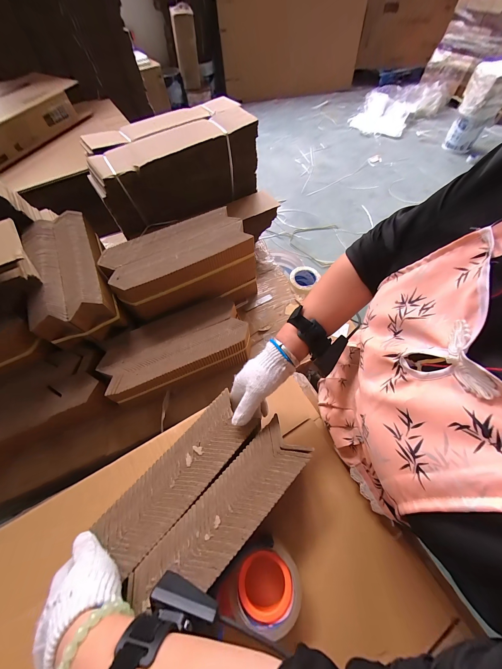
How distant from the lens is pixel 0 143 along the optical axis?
1058 millimetres

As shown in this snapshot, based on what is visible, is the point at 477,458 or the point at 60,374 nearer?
the point at 477,458

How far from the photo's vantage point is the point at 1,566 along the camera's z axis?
400 mm

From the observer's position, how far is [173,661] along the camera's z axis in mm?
173

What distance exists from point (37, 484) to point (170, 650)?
1.882 feet

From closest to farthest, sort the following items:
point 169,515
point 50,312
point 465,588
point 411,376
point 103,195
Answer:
point 465,588, point 411,376, point 169,515, point 50,312, point 103,195

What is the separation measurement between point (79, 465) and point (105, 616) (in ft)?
1.462

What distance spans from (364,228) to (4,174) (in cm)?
243.2

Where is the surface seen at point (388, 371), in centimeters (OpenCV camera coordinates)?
(14.7, 3.9, 25.7)

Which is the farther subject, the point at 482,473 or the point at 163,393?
the point at 163,393

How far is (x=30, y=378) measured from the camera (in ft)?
1.764

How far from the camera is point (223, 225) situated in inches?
24.51

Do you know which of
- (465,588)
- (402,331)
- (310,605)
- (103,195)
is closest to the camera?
(465,588)

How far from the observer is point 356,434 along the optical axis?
380mm

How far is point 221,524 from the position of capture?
30.8 centimetres

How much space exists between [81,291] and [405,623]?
2.595 ft

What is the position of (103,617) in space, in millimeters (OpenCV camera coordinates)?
(-128, 244, 208)

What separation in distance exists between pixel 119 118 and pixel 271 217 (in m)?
1.244

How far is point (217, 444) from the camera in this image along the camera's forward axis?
0.352 metres

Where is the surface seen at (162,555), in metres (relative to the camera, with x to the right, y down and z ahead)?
(-0.108, 0.270, 0.294)

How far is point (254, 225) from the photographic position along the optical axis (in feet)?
2.633

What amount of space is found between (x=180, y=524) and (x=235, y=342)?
348 millimetres
